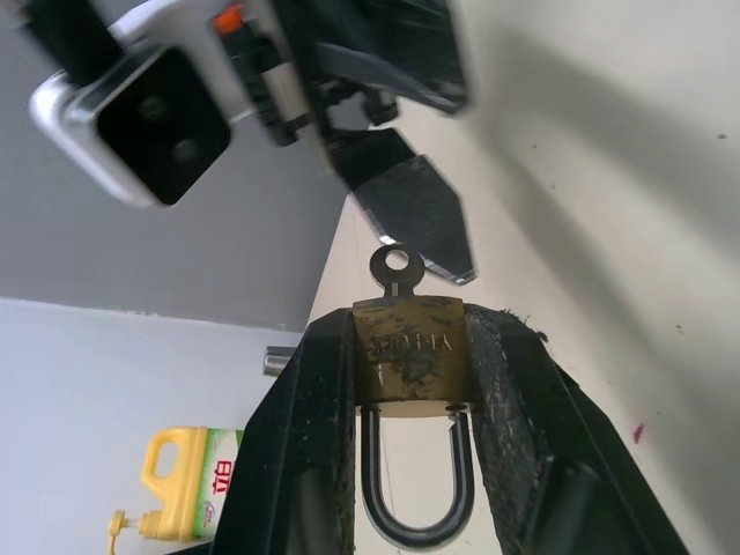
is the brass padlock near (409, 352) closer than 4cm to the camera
No.
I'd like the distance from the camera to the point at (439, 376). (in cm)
It's roughly 8.5cm from the lens.
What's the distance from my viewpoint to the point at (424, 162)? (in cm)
15.3cm.
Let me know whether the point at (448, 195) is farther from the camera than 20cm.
No.
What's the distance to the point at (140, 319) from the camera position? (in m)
About 0.799m from the camera.
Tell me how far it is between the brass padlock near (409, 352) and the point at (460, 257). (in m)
It comes to 0.052m.
